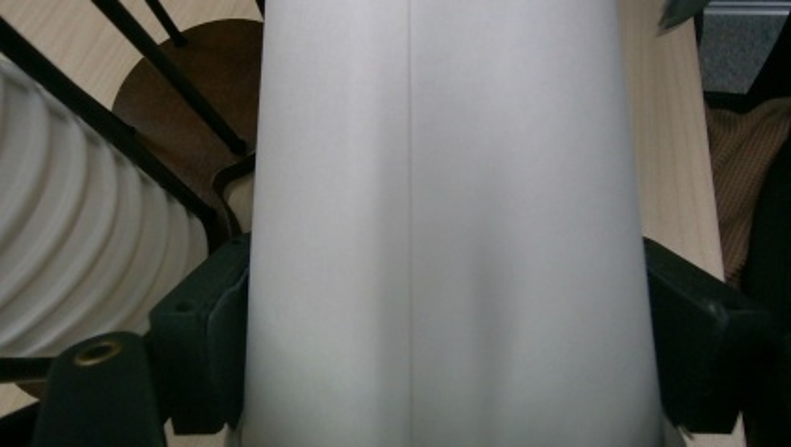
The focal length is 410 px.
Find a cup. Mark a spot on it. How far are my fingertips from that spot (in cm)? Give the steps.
Where the fingertips would meet: at (432, 247), depth ≈ 11.2 cm
Cup: at (448, 224), depth ≈ 5.4 cm
Forward = object depth − fingertip depth = 5.4 − 11.2 = -5.8 cm
Right of the fingertips ≈ -0.3 cm
Down from the fingertips ≈ -0.6 cm
Straight-line distance = √(forward² + right² + down²) = √((-5.8)² + (-0.3)² + (-0.6)²) = 5.8 cm
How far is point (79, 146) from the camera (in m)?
0.114
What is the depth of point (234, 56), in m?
0.221
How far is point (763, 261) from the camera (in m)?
0.195
